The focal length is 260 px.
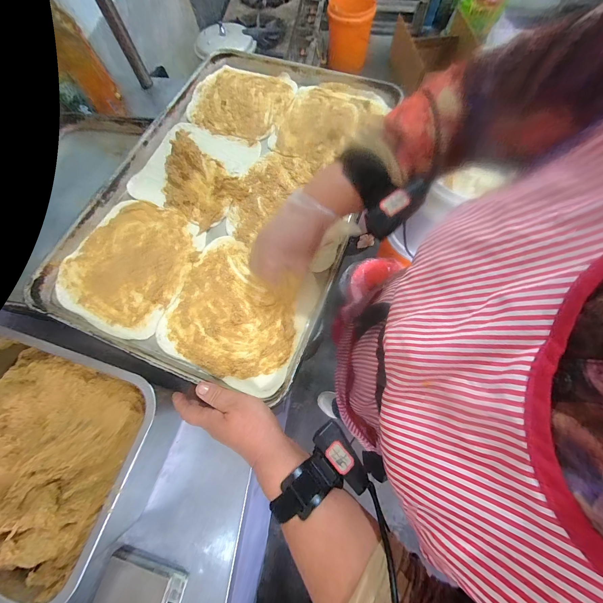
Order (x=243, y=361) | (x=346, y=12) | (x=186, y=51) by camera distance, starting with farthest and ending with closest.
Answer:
(x=346, y=12) → (x=186, y=51) → (x=243, y=361)

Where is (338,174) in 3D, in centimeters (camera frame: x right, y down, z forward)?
(3.9, -13.6, 27.7)

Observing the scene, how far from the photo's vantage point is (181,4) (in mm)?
1236

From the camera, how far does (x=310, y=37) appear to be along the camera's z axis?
1.747 m

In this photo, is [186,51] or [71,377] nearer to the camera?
[71,377]

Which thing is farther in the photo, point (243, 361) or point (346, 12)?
point (346, 12)

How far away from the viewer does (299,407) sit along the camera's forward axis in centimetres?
119.3

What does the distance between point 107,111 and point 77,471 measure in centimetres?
84.9

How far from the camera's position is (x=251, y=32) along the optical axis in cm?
123.2

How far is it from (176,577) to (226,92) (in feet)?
2.767

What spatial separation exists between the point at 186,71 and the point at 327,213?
65.69 inches

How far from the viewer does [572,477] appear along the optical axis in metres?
0.124

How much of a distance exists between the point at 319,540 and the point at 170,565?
13.73 inches

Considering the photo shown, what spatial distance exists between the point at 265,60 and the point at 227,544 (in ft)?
2.997

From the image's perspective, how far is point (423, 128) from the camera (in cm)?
25.6

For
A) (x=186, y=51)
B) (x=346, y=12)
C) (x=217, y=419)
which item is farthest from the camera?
(x=346, y=12)

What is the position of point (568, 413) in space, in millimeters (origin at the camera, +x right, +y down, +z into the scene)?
(136, 57, 132)

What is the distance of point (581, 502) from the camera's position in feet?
0.389

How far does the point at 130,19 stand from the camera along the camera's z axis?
104.2 centimetres

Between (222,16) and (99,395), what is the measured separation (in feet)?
7.291

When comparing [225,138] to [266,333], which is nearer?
[266,333]

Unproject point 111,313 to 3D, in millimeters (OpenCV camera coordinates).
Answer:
(-272, 17, 370)

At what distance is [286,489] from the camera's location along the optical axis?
24.7 centimetres
